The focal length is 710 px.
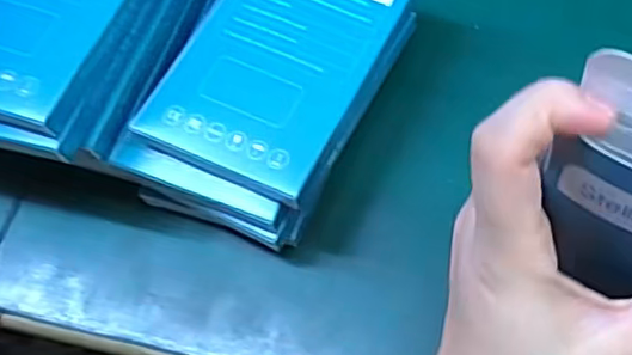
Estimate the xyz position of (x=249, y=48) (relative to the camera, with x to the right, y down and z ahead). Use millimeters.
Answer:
(-27, -56, 316)

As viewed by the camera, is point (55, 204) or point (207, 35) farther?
point (55, 204)

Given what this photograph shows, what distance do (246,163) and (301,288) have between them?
0.220ft

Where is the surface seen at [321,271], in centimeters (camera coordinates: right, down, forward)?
(0.4, 4.3, 32.9)

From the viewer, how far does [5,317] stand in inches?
13.60

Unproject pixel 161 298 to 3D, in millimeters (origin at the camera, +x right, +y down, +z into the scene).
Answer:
(-65, 53, 334)

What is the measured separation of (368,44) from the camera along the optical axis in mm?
310

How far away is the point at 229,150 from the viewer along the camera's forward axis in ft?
0.975

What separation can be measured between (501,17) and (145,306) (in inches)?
8.79

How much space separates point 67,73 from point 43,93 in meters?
0.011

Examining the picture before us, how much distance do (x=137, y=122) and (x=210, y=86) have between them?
32 mm

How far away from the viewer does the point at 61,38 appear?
0.302 metres

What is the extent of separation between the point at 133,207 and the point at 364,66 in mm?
128

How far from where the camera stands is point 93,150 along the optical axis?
31.6 cm

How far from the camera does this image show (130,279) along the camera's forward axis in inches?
13.40

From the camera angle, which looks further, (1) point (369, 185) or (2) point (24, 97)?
(1) point (369, 185)

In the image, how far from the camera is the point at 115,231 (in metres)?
0.352

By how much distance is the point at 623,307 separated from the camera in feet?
0.681

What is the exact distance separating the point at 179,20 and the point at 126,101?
0.049m

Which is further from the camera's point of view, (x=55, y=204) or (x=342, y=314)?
(x=55, y=204)

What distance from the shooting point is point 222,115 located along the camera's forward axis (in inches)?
11.95
